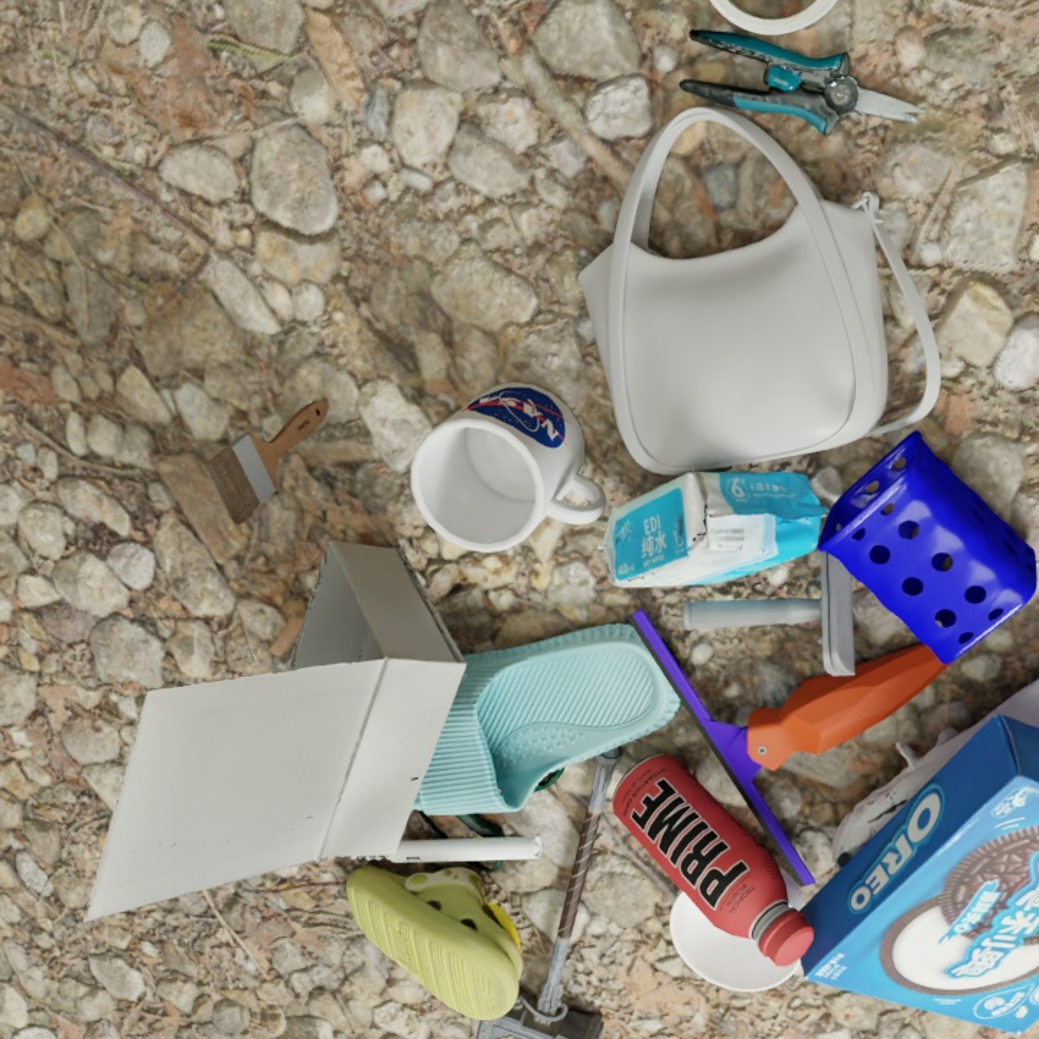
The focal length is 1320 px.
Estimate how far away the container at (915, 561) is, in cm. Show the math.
Opposite edges: (859, 478), (1001, 623)
True size across the line of sight ≈ 13.1 cm
Apparent size = sqrt((1001 - 859)^2 + (623 - 478)^2) = 203 px
Depth = focal length * true size / apparent size = 1320 * 13.1 / 203 = 85.2 cm
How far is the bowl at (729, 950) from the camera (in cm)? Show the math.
Opposite edges: (677, 894), (802, 972)
True size across the line of sight ≈ 11.2 cm
Apparent size = sqrt((802 - 677)^2 + (972 - 894)^2) = 147 px
Depth = focal length * true size / apparent size = 1320 * 11.2 / 147 = 100.6 cm
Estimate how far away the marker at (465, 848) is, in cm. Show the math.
Opposite edges: (388, 854), (542, 850)
True size across the line of sight ≈ 12.2 cm
Apparent size = sqrt((542 - 388)^2 + (854 - 850)^2) = 154 px
Depth = focal length * true size / apparent size = 1320 * 12.2 / 154 = 104.6 cm
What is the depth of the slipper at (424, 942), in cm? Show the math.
Opposite edges: (354, 869), (515, 1003)
True size across the line of sight ≈ 16.8 cm
Apparent size = sqrt((515 - 354)^2 + (1003 - 869)^2) = 209 px
Depth = focal length * true size / apparent size = 1320 * 16.8 / 209 = 106.1 cm
